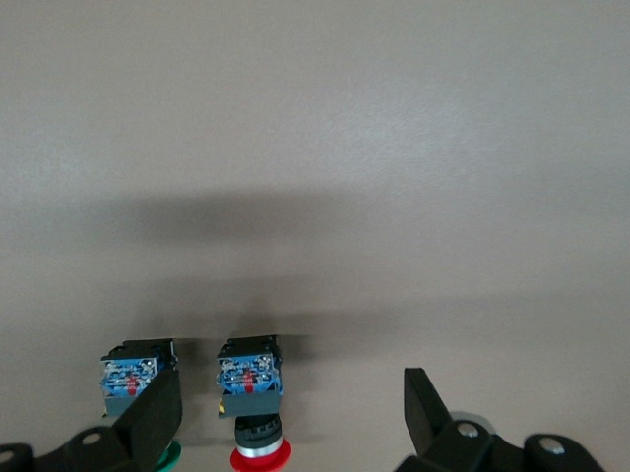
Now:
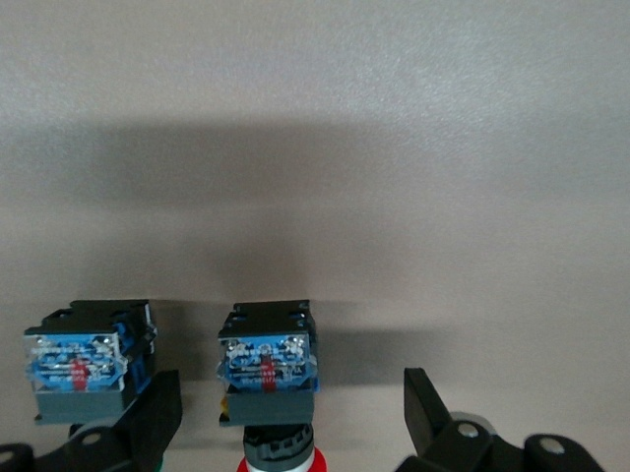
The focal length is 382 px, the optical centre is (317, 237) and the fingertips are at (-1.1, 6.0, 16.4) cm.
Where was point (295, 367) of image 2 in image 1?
[264, 376]
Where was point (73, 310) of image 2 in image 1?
[126, 346]
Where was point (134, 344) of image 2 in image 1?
[164, 366]
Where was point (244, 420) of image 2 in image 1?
[234, 412]
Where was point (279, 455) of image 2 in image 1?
[256, 436]
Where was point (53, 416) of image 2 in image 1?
[114, 414]
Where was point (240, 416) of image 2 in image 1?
[232, 410]
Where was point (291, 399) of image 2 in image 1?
[263, 397]
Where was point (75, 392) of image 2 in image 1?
[129, 397]
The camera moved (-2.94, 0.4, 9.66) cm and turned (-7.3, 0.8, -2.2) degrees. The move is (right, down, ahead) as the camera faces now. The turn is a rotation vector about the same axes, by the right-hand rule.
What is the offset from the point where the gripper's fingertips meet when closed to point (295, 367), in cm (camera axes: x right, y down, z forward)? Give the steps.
In image 1: (264, 376)
Lens distortion: small
Corrected for the turn = (264, 376) rotated by (7.3, -0.8, 2.2) degrees = (256, 321)
Parallax in y = 321 - 367 = -46 px
Pixels from centre = 321 - 237 = 84 px
Depth = (focal length × move down - pixels from centre × move ahead) / parallax = (382 × 0.4 - 84 × 9.66) / (-46) = (152.8 - 811.44) / (-46) = -658.64 / (-46) = 14.3 cm
Right of the camera = (x - centre x) × depth / focal length = (295 - 317) × 14.3 / 382 = -0.8 cm
Down from the camera = (y - centre y) × depth / focal length = (367 - 237) × 14.3 / 382 = 4.9 cm
Offset = (right, down, depth) - fingertips = (-0.8, 4.9, 14.3) - (-1.1, 6.0, 16.4) = (0.3, -1.1, -2.1) cm
Between the fingers? maybe
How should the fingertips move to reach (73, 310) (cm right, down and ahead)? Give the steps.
In image 1: (126, 346)
Lens distortion: small
Corrected for the turn = (126, 346) rotated by (7.3, -0.8, 2.2) degrees = (121, 288)
Parallax in x = 121 - 73 = 48 px
Pixels from centre = 121 - 317 = -196 px
Depth = (focal length × move right - pixels from centre × move ahead) / parallax = (382 × (-2.94) - (-196) × 9.66) / 48 = (-1123.08 - (-1893.36)) / 48 = 770.28 / 48 = 16.0 cm
Right of the camera = (x - centre x) × depth / focal length = (73 - 317) × 16.0 / 382 = -10.2 cm
Down from the camera = (y - centre y) × depth / focal length = (310 - 237) × 16.0 / 382 = 3.1 cm
Offset = (right, down, depth) - fingertips = (-10.2, 3.1, 16.0) - (-1.1, 6.0, 16.4) = (-9.1, -2.9, -0.4) cm
Between the fingers? no
